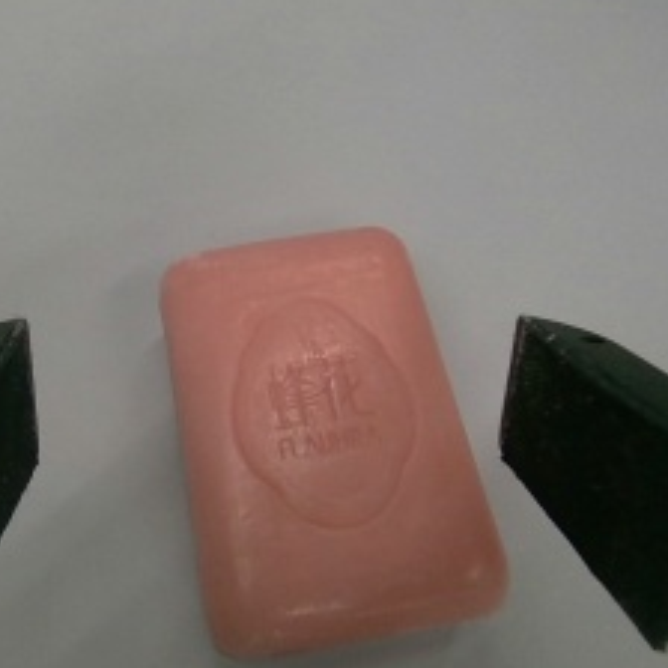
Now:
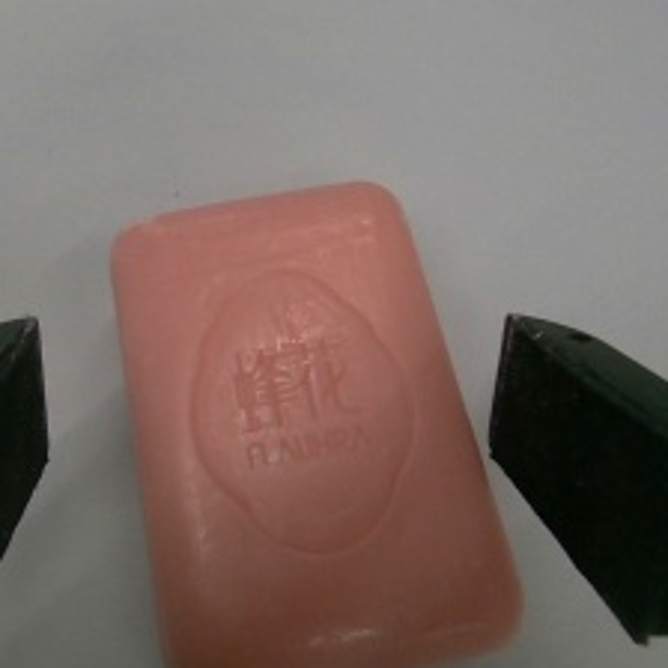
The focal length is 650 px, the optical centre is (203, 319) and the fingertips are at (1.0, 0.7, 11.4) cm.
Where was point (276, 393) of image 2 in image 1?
[303, 399]
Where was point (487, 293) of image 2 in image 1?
[483, 320]
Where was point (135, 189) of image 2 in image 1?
[176, 230]
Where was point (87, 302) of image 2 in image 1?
[135, 325]
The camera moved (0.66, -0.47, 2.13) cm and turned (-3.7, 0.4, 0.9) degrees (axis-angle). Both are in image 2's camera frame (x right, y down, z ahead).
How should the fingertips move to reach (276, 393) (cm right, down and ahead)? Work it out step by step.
In image 1: (303, 399)
Lens distortion: small
Corrected for the turn = (303, 399) rotated by (3.7, -0.4, -0.9) degrees = (299, 355)
Parallax in y = 355 − 393 = -38 px
Pixels from centre = 355 − 319 = 36 px
Depth = (focal length × move down − pixels from centre × move ahead) / parallax = (650 × (-0.47) − 36 × 2.13) / (-38) = (-305.5 − 76.68) / (-38) = -382.18 / (-38) = 10.1 cm
Right of the camera = (x − centre x) × depth / focal length = (276 − 203) × 10.1 / 650 = 1.1 cm
Down from the camera = (y − centre y) × depth / focal length = (393 − 319) × 10.1 / 650 = 1.1 cm
From the fingertips = (right, down, depth) − fingertips = (1.1, 1.1, 10.1) − (1.0, 0.7, 11.4) = (0.1, 0.4, -1.3) cm
Between the fingers? yes
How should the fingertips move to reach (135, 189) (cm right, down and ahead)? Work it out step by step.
In image 1: (176, 230)
Lens distortion: small
Corrected for the turn = (176, 230) rotated by (3.7, -0.4, -0.9) degrees = (169, 187)
Parallax in x = 169 − 135 = 34 px
Pixels from centre = 169 − 203 = -34 px
Depth = (focal length × move right − pixels from centre × move ahead) / parallax = (650 × 0.66 − (-34) × 2.13) / 34 = (429 − (-72.42)) / 34 = 501.42 / 34 = 14.7 cm
Right of the camera = (x − centre x) × depth / focal length = (135 − 203) × 14.7 / 650 = -1.5 cm
Down from the camera = (y − centre y) × depth / focal length = (189 − 319) × 14.7 / 650 = -2.9 cm
From the fingertips = (right, down, depth) − fingertips = (-1.5, -2.9, 14.7) − (1.0, 0.7, 11.4) = (-2.5, -3.6, 3.3) cm
Between the fingers? no
